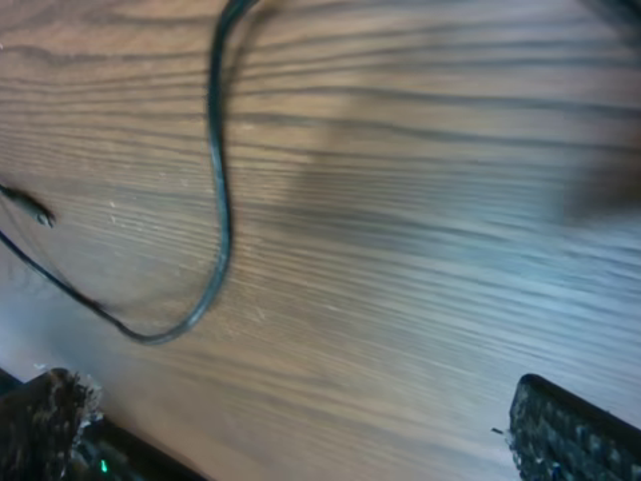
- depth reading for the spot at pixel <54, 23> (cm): 17.1
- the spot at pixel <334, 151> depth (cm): 13.7
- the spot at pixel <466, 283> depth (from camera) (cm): 13.7
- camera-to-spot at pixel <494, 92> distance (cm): 10.5
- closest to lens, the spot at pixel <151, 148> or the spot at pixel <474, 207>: spot at pixel <474, 207>
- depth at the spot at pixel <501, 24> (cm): 9.7
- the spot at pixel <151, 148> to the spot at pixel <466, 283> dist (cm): 13.6
